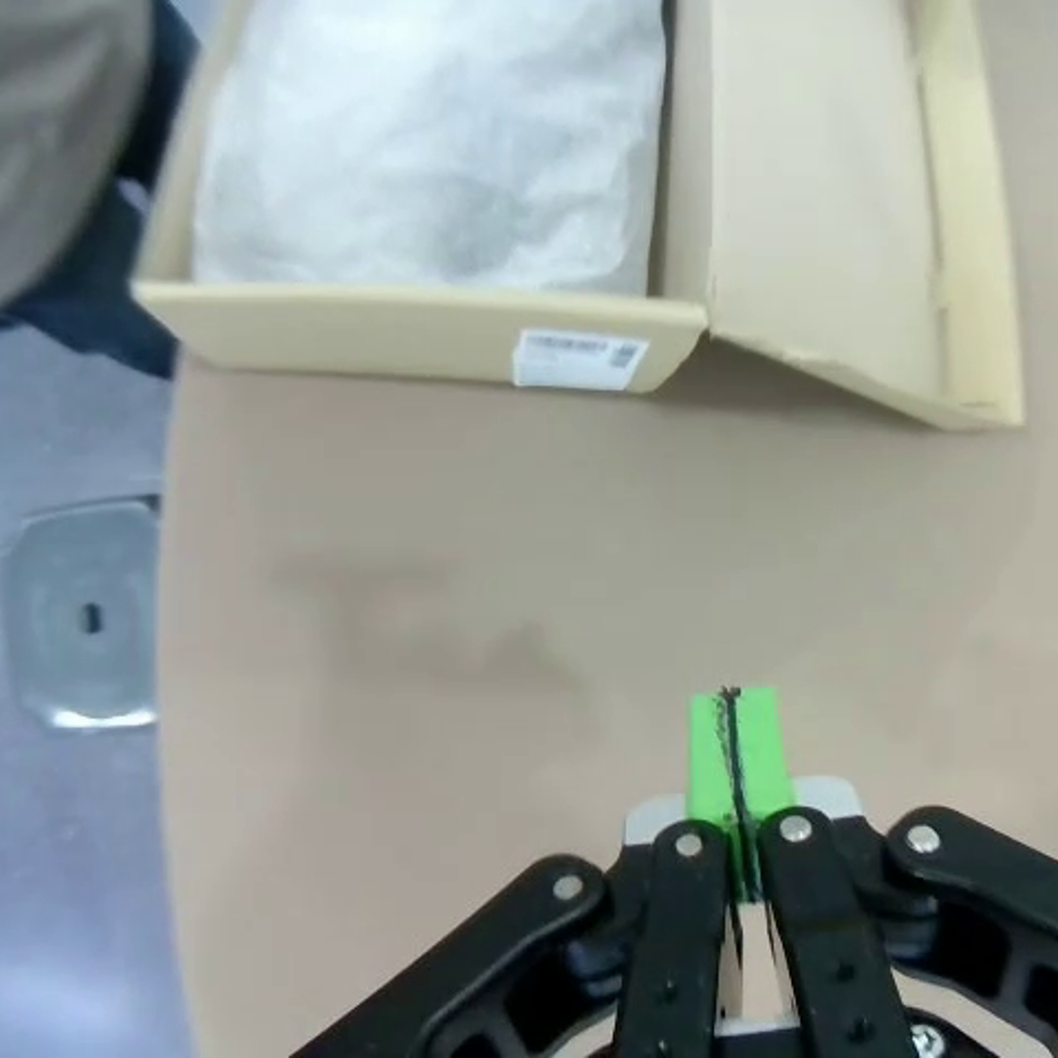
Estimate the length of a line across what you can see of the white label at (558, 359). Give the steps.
Real size ~ 5.0 cm
Endpoints: (514, 357), (638, 364)
Size in pixels = sqrt((638 - 514)**2 + (364 - 357)**2) = 124 px
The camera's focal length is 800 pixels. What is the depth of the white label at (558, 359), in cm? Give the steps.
Depth = focal length * real size / size in pixels = 800 * 5.0 / 124 = 32.3 cm
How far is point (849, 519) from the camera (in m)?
0.412
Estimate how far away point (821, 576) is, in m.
0.408
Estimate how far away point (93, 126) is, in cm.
46.5
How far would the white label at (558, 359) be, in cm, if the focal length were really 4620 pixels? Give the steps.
Depth = focal length * real size / size in pixels = 4620 * 5.0 / 124 = 186.3 cm
